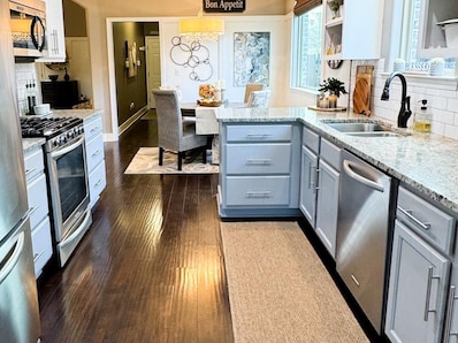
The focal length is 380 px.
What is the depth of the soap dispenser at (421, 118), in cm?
252.5
